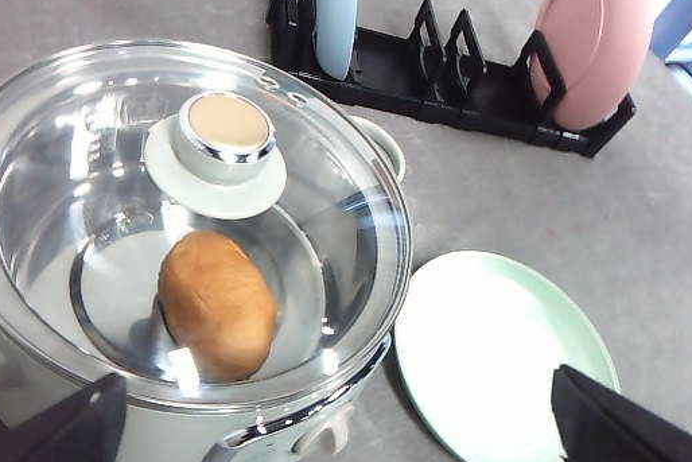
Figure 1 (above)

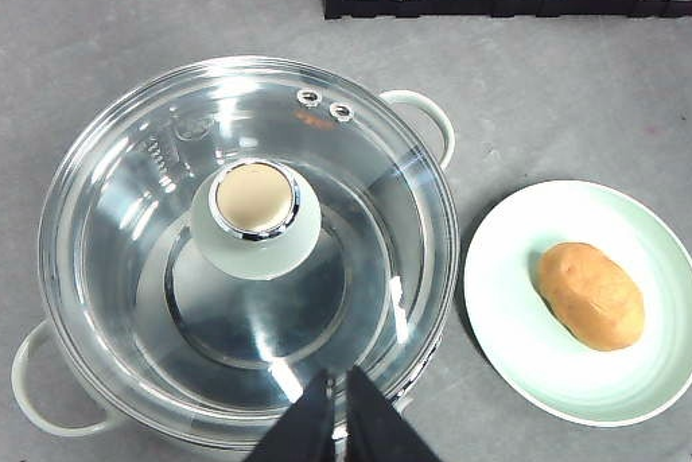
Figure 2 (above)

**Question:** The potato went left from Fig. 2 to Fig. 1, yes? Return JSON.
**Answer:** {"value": "yes"}

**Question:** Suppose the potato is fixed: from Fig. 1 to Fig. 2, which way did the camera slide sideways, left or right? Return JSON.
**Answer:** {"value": "left"}

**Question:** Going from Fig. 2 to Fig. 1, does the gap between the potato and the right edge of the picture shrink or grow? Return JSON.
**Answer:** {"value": "grow"}

